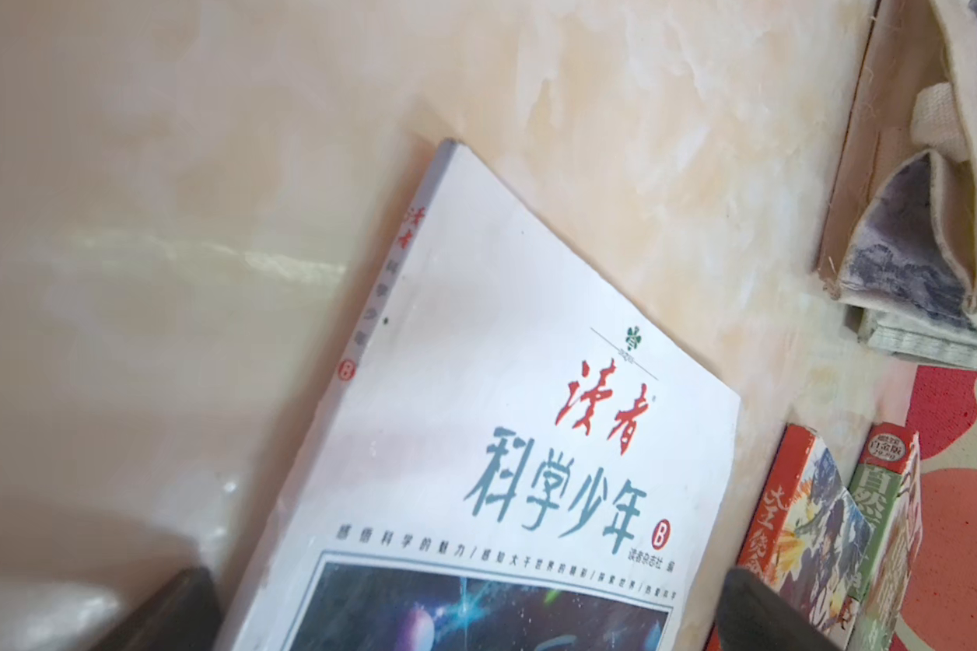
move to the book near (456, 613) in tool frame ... Left by 0.002 m, down by 0.044 m, forward by 0.025 m.
